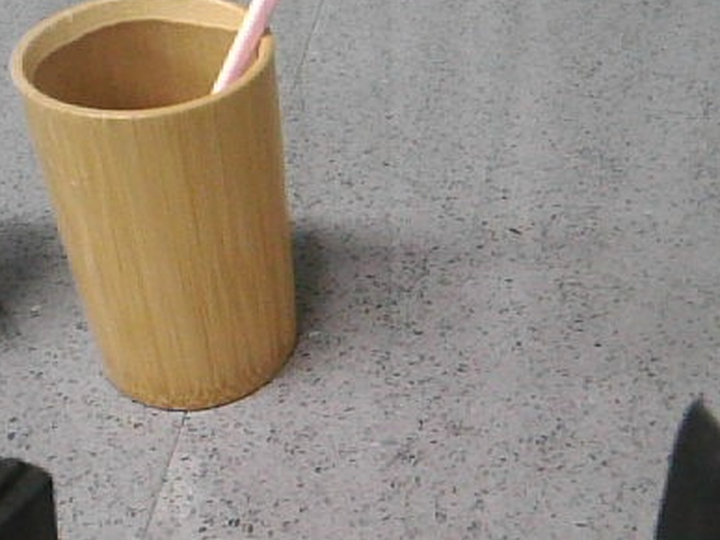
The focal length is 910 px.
<question>ok so the tall bamboo cylinder near x=170, y=205 and the spot at pixel x=672, y=207, which one is further away from the camera in this shot
Reply in plain English.</question>
<answer>The spot at pixel x=672, y=207 is further away.</answer>
<question>Range to the spot at pixel x=707, y=211? [cm] Reply in plain English.</question>
<answer>Close to 42.5 centimeters.</answer>
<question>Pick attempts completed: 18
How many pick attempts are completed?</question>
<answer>18 pick attempts have been completed.</answer>
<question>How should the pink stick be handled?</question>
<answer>Grip gently, lift straight out</answer>
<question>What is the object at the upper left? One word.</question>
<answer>Cup</answer>
<question>which one is more distant the spot at pixel x=426, y=438 or the spot at pixel x=49, y=256
Reply in plain English.</question>
<answer>The spot at pixel x=49, y=256 is farther.</answer>
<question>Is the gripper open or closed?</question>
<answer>The gripper is open.</answer>
